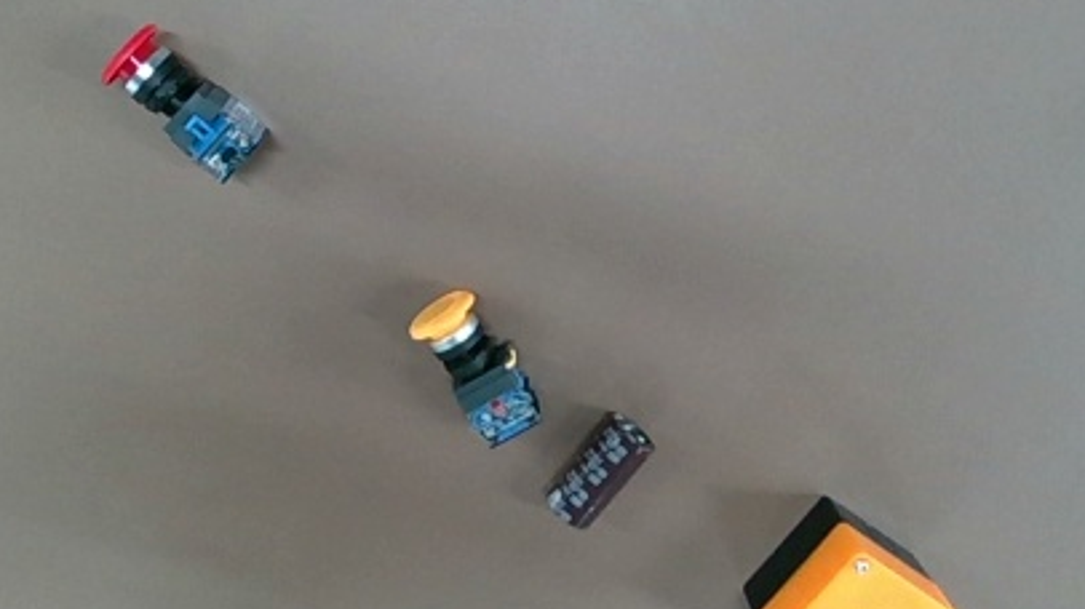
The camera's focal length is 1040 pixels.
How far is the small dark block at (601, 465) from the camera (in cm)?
56.7
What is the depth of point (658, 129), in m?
0.533
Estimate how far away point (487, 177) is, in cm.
54.1
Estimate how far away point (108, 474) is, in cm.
59.3
